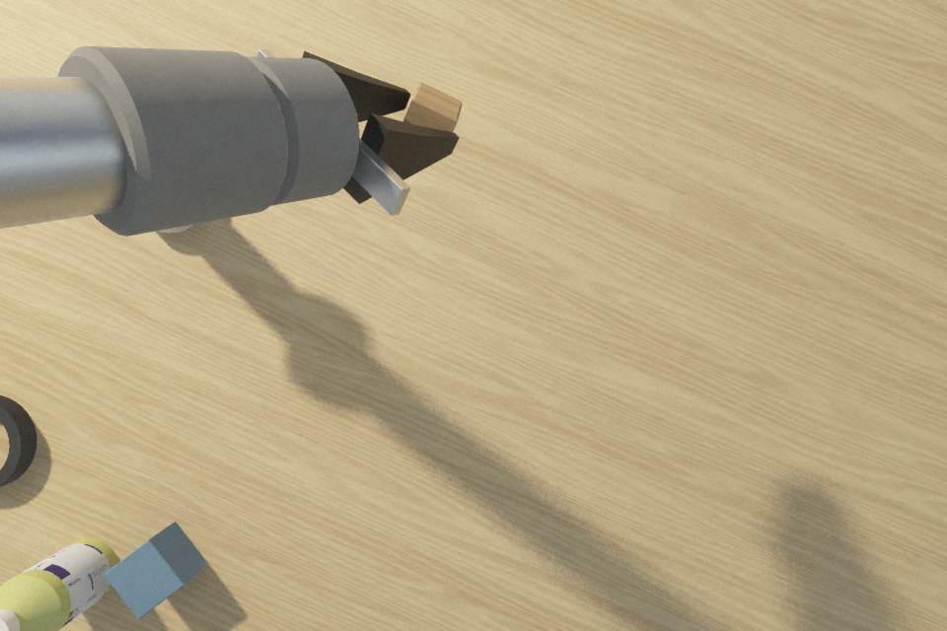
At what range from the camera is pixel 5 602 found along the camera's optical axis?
0.556 m

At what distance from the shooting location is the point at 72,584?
0.599 metres

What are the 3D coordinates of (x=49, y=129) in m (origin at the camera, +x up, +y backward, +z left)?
(0.056, -0.190, 0.127)

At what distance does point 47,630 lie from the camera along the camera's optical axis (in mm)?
571

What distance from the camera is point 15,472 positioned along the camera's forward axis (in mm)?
653

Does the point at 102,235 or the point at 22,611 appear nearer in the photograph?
the point at 22,611

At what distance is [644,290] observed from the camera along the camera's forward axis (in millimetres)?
671

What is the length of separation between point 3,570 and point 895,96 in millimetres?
1072

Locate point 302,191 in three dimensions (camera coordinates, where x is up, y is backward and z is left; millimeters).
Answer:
(53, -269, 73)

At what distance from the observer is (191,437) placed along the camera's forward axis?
2.204 feet

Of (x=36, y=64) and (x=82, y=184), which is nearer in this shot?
(x=82, y=184)

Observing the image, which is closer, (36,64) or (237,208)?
(237,208)

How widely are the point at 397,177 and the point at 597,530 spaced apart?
1.695ft

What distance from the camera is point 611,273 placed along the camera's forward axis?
26.43 inches

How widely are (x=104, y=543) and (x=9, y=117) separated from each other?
24.65 inches

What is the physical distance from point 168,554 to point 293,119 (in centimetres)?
54.4

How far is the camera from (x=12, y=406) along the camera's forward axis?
2.165 feet
